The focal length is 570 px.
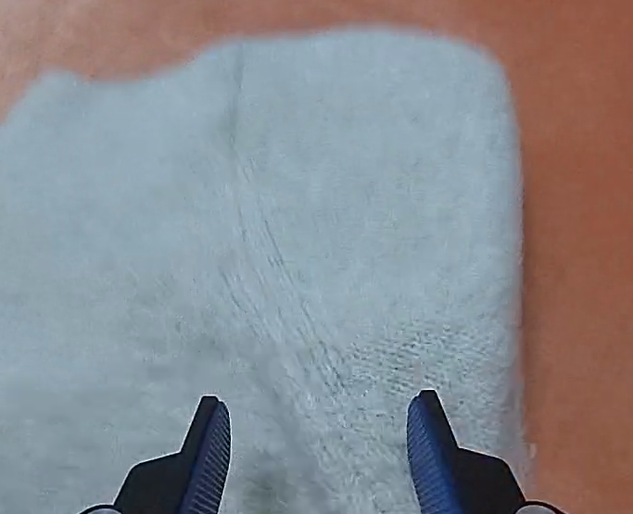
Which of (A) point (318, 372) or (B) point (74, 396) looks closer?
(A) point (318, 372)

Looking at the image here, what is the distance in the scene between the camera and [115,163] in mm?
237

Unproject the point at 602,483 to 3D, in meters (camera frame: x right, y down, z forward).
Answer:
(0.097, 0.076, 0.166)

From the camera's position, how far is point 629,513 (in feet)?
0.519

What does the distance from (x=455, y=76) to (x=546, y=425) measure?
0.420 feet

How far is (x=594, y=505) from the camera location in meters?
0.163

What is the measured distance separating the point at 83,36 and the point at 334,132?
32.1 centimetres

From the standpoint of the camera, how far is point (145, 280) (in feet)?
0.651

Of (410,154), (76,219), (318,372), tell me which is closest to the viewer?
(318,372)

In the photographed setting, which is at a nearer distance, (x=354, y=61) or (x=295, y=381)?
(x=295, y=381)

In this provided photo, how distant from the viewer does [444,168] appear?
179 mm

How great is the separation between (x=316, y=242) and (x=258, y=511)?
0.083 metres

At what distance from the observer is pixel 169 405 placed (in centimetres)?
17.4

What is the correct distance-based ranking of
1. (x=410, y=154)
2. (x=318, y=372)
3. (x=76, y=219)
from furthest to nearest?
1. (x=76, y=219)
2. (x=410, y=154)
3. (x=318, y=372)

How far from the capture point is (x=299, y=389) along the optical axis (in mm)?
155

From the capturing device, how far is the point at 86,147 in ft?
0.828

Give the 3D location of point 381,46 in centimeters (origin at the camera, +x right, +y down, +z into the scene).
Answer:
(2.5, -8.2, 21.4)

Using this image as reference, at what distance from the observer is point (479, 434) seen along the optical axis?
0.454 feet

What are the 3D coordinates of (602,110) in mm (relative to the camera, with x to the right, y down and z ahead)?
(134, -69, 240)

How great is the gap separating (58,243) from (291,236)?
109 mm

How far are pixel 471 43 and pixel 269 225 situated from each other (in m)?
0.172

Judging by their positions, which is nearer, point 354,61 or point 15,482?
point 15,482

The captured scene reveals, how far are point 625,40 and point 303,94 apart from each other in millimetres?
183
